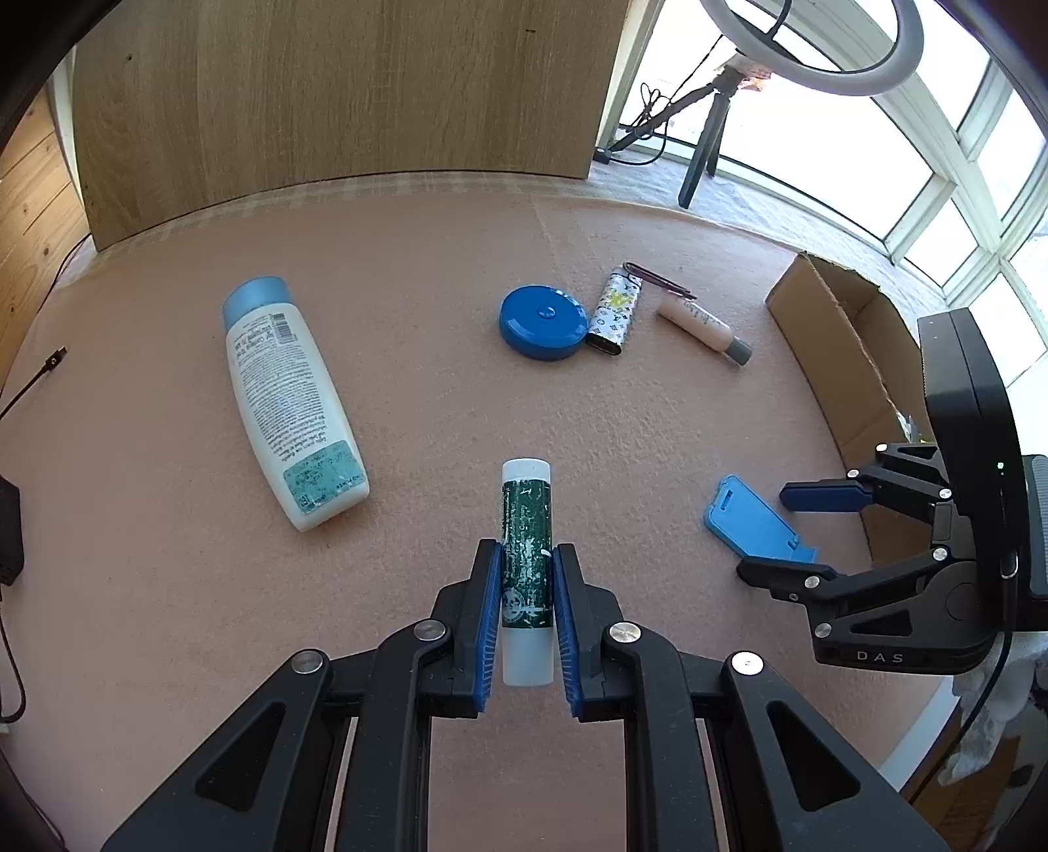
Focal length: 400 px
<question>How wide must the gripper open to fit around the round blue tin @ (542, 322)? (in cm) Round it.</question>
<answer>5</answer>
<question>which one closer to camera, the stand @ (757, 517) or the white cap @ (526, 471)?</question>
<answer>white cap</answer>
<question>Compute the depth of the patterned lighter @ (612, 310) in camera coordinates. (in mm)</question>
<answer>232</answer>
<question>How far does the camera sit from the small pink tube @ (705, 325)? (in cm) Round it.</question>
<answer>24</answer>
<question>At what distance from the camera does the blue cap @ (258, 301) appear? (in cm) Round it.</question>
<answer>17</answer>
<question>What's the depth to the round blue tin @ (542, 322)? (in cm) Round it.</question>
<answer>21</answer>
